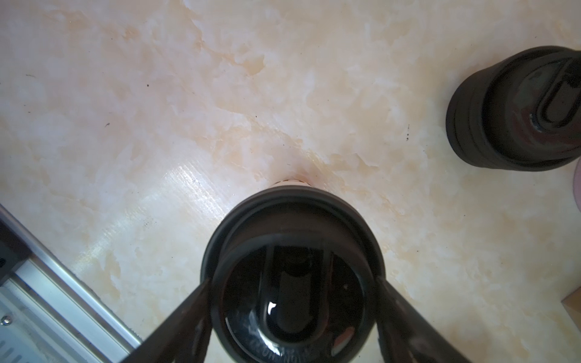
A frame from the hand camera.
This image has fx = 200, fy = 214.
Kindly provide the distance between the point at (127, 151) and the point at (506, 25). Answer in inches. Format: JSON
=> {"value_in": 15.0}
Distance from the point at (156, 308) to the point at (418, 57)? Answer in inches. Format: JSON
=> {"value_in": 14.1}
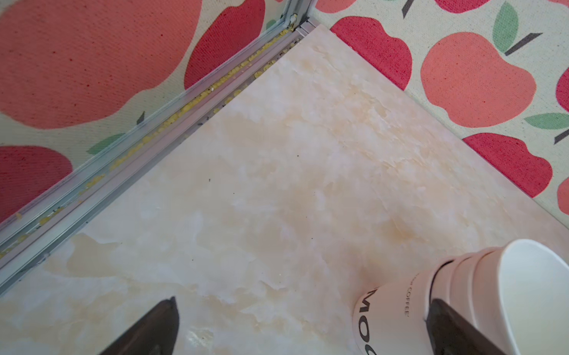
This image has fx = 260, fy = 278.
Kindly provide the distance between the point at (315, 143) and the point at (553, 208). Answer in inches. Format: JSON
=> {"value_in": 20.7}
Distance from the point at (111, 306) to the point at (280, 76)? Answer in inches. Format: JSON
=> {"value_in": 11.9}
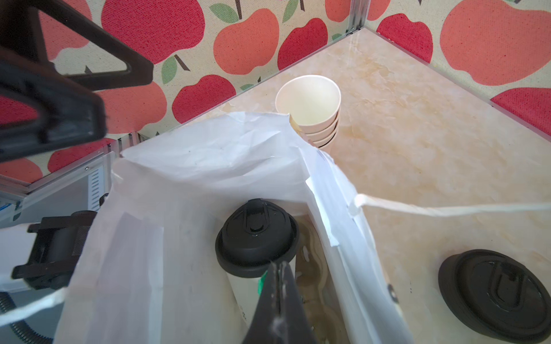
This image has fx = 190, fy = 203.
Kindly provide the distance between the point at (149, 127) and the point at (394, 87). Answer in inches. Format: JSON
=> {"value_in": 25.1}
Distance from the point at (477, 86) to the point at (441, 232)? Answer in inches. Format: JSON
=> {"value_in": 13.5}
